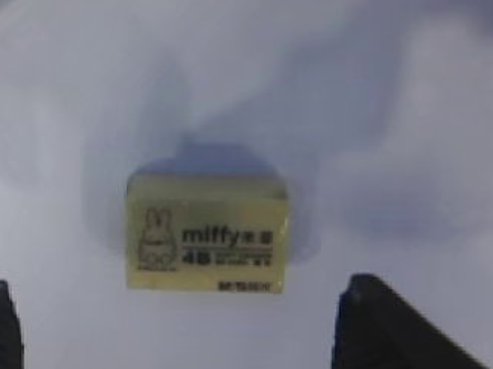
Question: how much further forward from the fingertips to the eraser
A. 24 mm B. 72 mm C. 42 mm D. 123 mm
Answer: A.

Question: Give the lateral move that would center the gripper on the eraser. Measure in millimetres. No need to be exact.
Answer: Right: 7 mm

